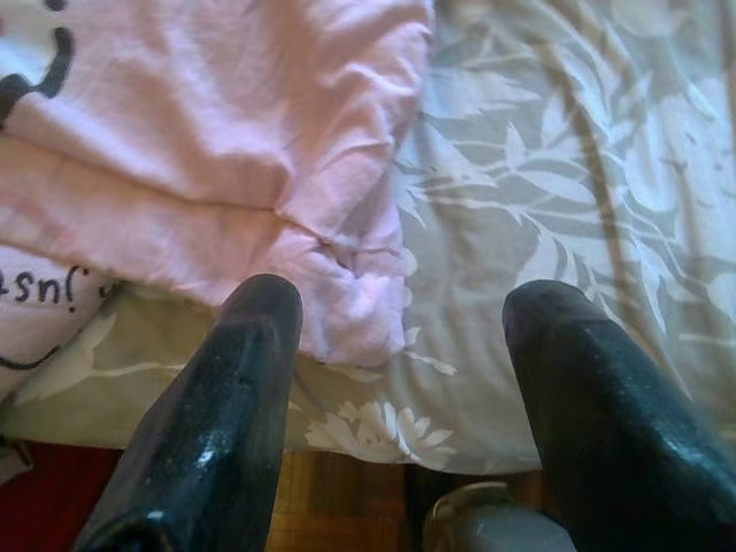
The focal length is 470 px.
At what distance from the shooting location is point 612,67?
0.28m

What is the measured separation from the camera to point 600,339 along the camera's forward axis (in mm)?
72

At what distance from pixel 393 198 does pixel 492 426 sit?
0.473ft

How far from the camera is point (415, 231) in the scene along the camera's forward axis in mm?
264

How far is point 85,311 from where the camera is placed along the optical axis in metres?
0.24

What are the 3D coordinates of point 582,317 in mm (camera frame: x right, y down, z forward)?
(38, 7, 79)

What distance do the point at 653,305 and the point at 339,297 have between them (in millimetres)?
178

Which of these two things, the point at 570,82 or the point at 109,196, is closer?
the point at 109,196

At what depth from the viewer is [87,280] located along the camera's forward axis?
0.773ft

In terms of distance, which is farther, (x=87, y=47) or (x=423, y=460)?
(x=423, y=460)

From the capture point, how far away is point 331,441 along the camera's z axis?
28.1 centimetres

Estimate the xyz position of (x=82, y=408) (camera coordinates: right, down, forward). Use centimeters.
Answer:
(-16.4, 7.7, 27.1)

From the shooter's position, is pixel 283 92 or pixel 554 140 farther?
pixel 554 140

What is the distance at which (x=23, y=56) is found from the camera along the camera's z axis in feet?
0.73

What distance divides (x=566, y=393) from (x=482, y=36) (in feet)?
0.89

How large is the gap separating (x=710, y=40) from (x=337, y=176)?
0.26 meters

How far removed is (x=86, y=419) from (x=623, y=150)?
1.165ft

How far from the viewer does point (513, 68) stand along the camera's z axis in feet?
0.91

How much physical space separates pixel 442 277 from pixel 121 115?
0.18 metres

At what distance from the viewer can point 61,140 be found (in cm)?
22.6

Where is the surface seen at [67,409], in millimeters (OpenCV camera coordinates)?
(-173, 78, 272)

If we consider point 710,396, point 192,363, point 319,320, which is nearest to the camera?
point 192,363

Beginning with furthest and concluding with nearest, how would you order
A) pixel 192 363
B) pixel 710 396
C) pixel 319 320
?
1. pixel 710 396
2. pixel 319 320
3. pixel 192 363
